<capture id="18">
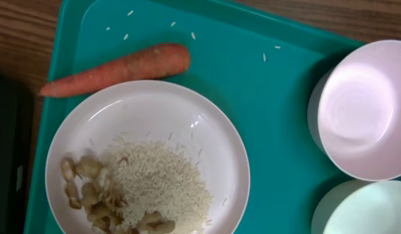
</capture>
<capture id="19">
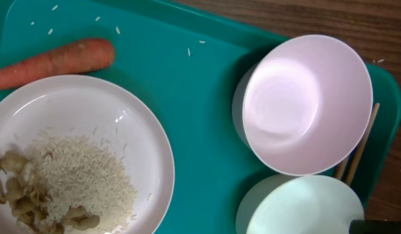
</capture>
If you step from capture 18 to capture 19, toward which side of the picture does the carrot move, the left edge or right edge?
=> Left edge.
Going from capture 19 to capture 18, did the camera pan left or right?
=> Left.
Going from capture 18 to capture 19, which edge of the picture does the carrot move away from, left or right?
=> Right.
